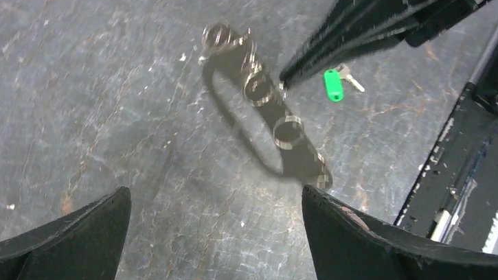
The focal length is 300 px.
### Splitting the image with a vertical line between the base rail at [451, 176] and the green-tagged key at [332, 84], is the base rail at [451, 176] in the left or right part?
right

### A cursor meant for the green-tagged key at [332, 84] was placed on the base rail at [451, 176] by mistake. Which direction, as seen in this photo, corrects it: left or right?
left

